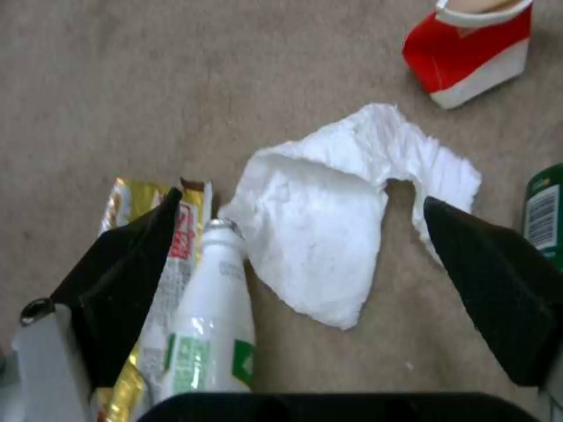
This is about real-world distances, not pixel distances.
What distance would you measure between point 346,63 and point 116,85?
0.777 ft

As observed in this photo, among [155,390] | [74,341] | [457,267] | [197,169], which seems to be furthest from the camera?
[197,169]

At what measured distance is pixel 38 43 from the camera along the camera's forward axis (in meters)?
0.327

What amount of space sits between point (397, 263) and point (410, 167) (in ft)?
0.186

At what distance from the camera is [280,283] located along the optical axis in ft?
0.680

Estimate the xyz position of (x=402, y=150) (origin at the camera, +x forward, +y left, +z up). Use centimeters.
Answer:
(22.2, -9.3, 3.5)

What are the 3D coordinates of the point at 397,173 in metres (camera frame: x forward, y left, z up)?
(0.210, -0.085, 0.020)

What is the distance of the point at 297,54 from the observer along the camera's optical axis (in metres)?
0.289

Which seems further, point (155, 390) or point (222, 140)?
point (222, 140)

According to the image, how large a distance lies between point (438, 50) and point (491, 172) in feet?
0.278

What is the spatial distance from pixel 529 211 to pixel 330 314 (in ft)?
0.458

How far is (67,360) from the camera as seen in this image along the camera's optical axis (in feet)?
0.197

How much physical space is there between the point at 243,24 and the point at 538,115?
28.4 cm

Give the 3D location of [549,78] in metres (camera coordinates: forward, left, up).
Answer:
(0.249, -0.235, 0.088)

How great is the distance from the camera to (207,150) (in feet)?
0.849

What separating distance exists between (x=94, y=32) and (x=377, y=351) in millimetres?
386

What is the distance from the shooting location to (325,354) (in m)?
0.192

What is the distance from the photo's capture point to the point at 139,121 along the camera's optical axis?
0.277m

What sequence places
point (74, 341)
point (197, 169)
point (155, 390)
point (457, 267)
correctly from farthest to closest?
point (197, 169) > point (155, 390) > point (457, 267) > point (74, 341)

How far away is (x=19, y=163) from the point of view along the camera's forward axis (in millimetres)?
271

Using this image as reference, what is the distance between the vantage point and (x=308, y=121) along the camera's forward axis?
0.260 metres

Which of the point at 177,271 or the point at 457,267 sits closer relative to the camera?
the point at 457,267

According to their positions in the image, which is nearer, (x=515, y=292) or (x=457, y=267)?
(x=515, y=292)
